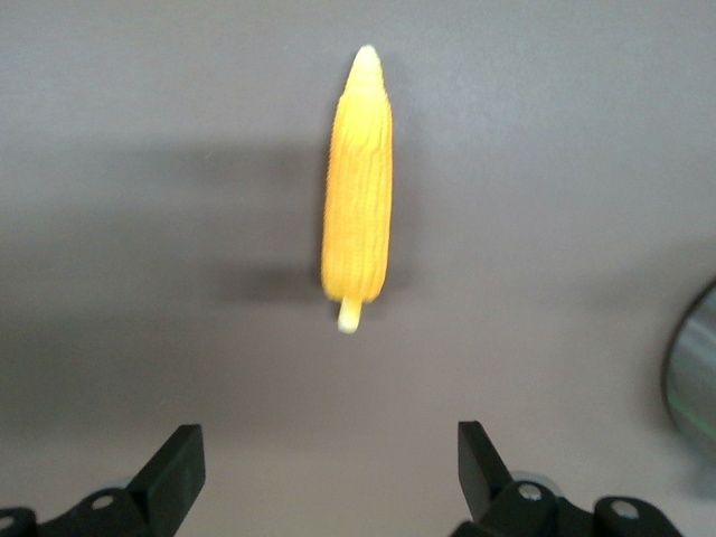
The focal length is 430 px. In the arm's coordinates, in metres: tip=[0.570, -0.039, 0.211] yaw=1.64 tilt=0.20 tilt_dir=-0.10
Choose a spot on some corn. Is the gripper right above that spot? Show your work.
Corn: pixel (359, 185)
Going straight down, the gripper lands at: (351, 283)
Gap right in the image ~ 0.007 m
Gap up in the image ~ 0.072 m
Image right, in the arm's axes = (cos(yaw), sin(yaw)) = (cos(1.64), sin(1.64)) = (-0.069, 0.998)
Image up, in the arm's axes = (-sin(yaw), cos(yaw)) = (-0.998, -0.069)
Move = gap right * image right + gap up * image up = 0.007 * (-0.069, 0.998) + 0.072 * (-0.998, -0.069) = (-0.072, 0.002) m
New position = tip + move = (0.570, -0.039) + (-0.072, 0.002) = (0.498, -0.037) m
Length of the move = sqrt((-0.072)**2 + 0.002**2) = 0.072 m
Lined up (within 0.02 m)? 0.072 >= 0.02, so no
